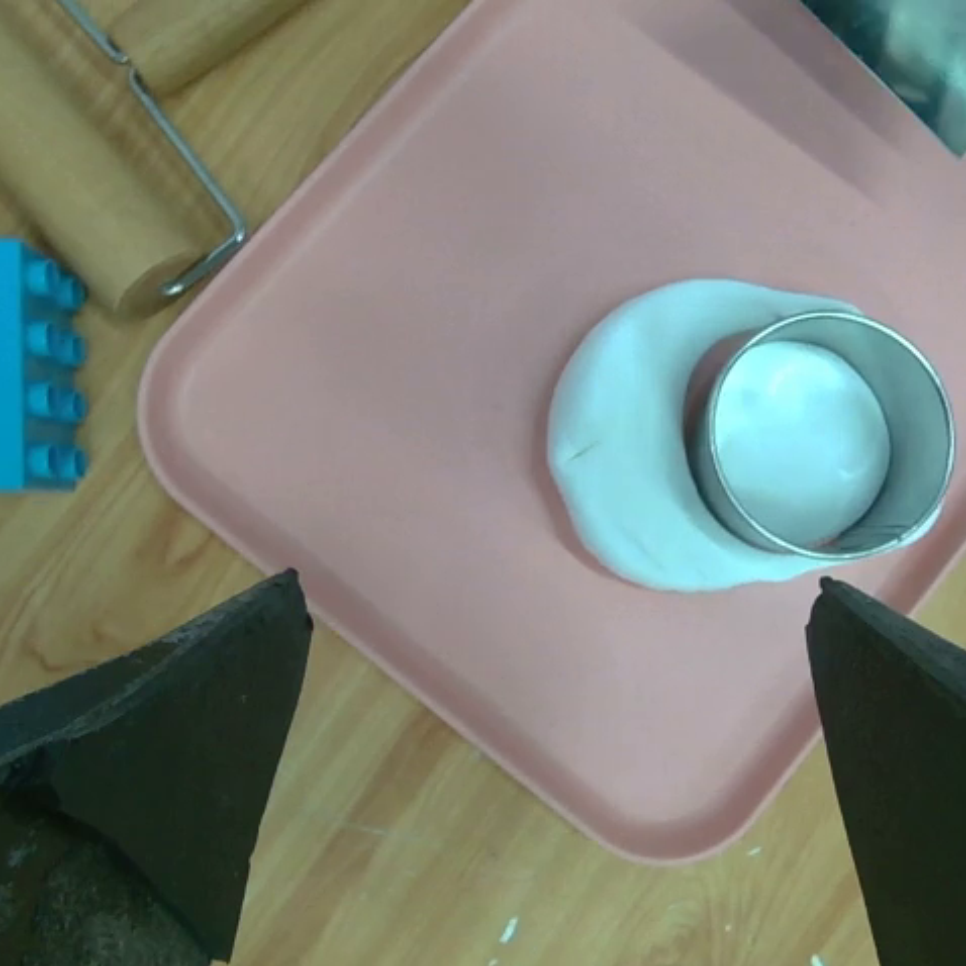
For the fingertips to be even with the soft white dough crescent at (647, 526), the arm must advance 7.0cm.
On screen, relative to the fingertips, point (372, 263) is higher.
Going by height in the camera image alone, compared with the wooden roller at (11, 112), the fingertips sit lower.
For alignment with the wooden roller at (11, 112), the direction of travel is left.
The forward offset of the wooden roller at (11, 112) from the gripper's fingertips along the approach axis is 13.4cm.
